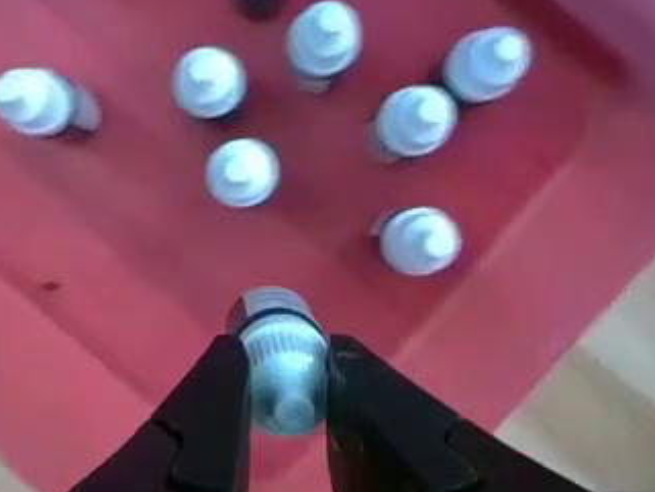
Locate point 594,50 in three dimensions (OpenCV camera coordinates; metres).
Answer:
(0.073, -0.055, 0.197)

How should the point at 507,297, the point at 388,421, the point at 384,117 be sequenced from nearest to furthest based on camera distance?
the point at 388,421, the point at 384,117, the point at 507,297

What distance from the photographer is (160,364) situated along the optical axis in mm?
207

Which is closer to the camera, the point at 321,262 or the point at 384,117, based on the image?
the point at 384,117

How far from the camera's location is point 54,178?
20.3 centimetres

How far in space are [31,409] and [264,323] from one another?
0.10 metres

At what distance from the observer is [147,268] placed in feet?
0.68

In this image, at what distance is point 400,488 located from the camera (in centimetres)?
6.9

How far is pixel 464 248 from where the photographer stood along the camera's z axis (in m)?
0.21

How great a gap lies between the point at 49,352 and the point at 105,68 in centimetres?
9.2

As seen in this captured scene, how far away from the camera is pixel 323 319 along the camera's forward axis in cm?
20.9

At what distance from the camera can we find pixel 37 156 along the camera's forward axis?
20.2cm

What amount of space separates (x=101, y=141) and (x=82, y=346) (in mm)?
66

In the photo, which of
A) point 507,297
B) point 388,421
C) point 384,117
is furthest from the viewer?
point 507,297

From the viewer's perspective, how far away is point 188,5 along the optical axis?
0.20 m

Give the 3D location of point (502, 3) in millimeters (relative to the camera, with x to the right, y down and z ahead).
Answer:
(50, -71, 204)

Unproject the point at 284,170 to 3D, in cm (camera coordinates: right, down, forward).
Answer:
(-1.4, -2.3, 20.6)

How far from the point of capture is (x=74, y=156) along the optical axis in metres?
0.20

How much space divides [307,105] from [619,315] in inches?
4.50

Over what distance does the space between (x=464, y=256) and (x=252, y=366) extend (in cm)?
12.3

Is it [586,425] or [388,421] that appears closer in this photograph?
[388,421]

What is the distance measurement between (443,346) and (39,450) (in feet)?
0.38
